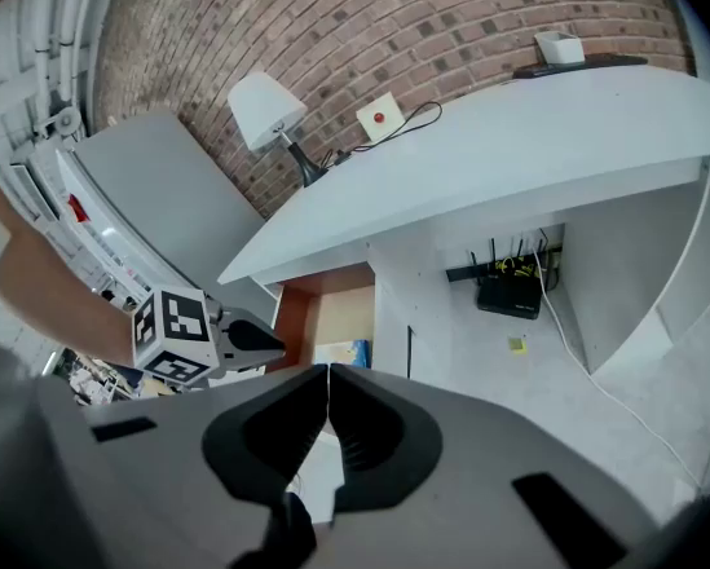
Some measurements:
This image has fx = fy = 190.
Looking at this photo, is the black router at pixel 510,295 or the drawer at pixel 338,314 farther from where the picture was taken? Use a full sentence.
When the black router at pixel 510,295 and the drawer at pixel 338,314 are compared by camera distance, the farther is the black router.
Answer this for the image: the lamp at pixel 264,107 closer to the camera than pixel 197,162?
yes
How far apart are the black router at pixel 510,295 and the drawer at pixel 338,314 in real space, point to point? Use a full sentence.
Taking depth into account, the black router at pixel 510,295 and the drawer at pixel 338,314 are 710 millimeters apart.
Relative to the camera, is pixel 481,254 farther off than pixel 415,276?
yes
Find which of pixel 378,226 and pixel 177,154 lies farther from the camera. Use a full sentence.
Of pixel 378,226 and pixel 177,154, the more remote from the camera is pixel 177,154.
